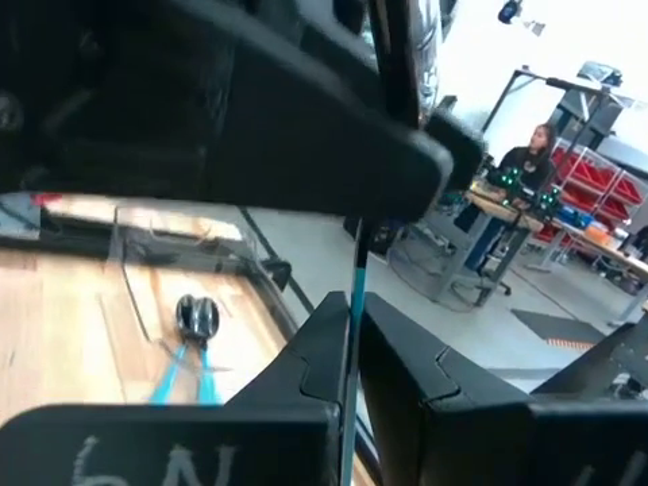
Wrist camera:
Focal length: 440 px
Q: Estimate the distance between the camera and the spot at pixel (x=308, y=261).
Options: 3.6 ft | 10.1 ft | 6.0 ft | 2.1 ft
A: 10.1 ft
Q: camera distance: the spot at pixel (x=525, y=334) less than the spot at pixel (x=65, y=357)?
Options: No | Yes
A: No
Q: Depth reading at the spot at pixel (x=554, y=56)?
Options: 65.1 ft | 32.9 ft | 128.9 ft | 16.6 ft
A: 16.6 ft
Q: How far from the camera would you say the spot at pixel (x=590, y=362) is?
Options: 8.3 ft | 14.4 ft
A: 8.3 ft
